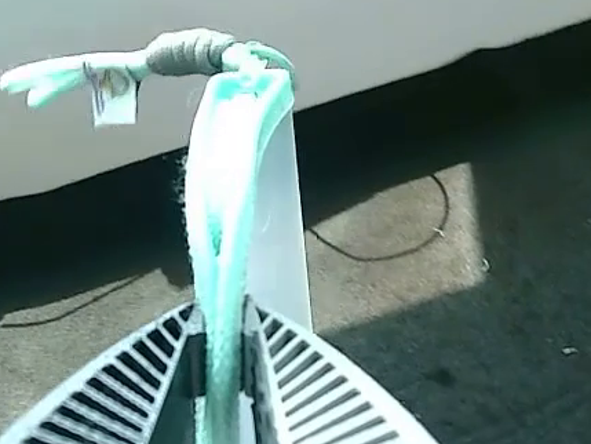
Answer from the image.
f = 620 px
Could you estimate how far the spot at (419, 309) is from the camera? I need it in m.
Approx. 0.401 m.
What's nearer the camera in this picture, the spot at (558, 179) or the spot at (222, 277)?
The spot at (222, 277).
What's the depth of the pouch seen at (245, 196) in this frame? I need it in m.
Approx. 0.140 m.
